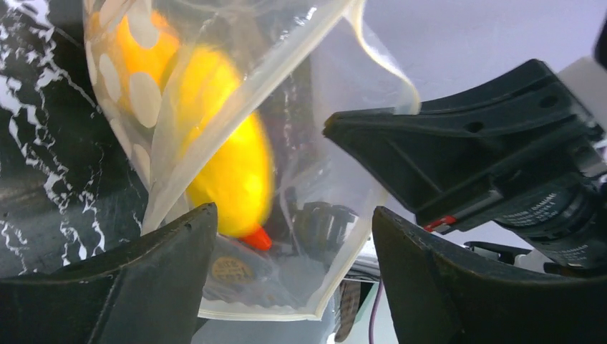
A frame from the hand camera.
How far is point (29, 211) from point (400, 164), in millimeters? 286mm
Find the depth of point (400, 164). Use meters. 0.190m
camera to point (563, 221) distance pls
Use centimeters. 18.4cm
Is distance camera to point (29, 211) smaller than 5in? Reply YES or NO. NO
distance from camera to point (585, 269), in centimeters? 20.8cm
